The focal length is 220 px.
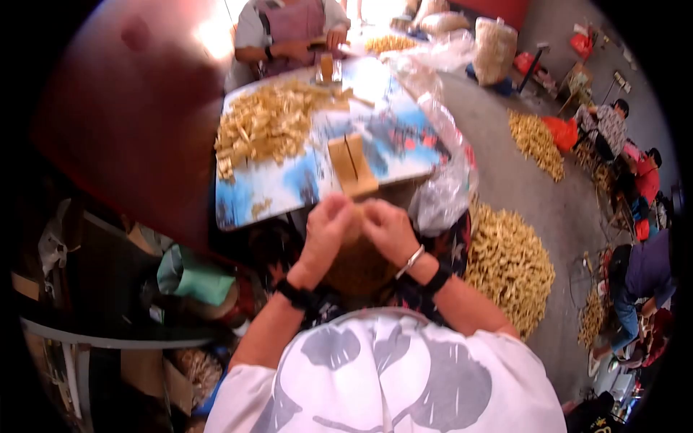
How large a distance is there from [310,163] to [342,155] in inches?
3.44

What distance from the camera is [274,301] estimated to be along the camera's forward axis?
318mm

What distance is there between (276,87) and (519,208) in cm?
126.2

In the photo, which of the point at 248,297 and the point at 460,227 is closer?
the point at 460,227

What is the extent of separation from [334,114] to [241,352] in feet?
1.921

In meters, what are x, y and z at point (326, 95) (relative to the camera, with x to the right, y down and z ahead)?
(-0.057, -0.410, 0.554)

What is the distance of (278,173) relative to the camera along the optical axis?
19.24 inches

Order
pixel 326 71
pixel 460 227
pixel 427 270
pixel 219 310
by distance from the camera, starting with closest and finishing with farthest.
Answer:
pixel 427 270
pixel 460 227
pixel 326 71
pixel 219 310

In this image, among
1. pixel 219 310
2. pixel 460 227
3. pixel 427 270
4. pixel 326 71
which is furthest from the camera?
pixel 219 310

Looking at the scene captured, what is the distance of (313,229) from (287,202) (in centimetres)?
16.0

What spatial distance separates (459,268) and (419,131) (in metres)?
0.358

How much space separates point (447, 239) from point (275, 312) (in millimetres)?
386

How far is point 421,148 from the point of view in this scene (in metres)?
0.499

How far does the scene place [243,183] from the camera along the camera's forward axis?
1.596 feet

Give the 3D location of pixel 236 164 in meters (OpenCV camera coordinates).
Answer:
(-0.282, -0.184, 0.502)

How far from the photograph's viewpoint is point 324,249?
1.084ft

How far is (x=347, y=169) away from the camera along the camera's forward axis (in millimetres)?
455

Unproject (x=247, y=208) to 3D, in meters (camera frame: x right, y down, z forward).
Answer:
(-0.221, -0.060, 0.463)

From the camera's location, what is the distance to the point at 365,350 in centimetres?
24.4

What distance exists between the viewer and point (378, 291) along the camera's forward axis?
2.497 feet

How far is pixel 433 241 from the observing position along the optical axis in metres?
0.496

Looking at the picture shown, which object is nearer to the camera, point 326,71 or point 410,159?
point 410,159

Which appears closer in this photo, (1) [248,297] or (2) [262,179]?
(2) [262,179]
